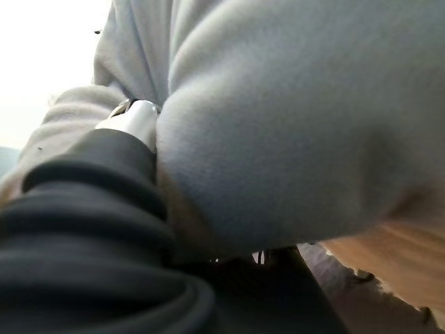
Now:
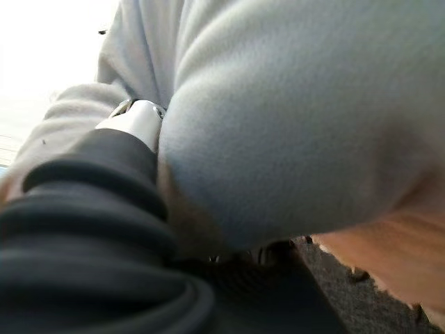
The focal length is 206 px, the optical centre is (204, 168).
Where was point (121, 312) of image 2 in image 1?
on the gripper
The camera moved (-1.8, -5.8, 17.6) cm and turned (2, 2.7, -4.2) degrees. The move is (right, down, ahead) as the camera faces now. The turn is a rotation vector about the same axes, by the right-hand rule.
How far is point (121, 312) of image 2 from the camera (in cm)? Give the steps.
In image 1: it moves with the camera, so can't triangulate
Depth by eye ≈ 4.5 cm
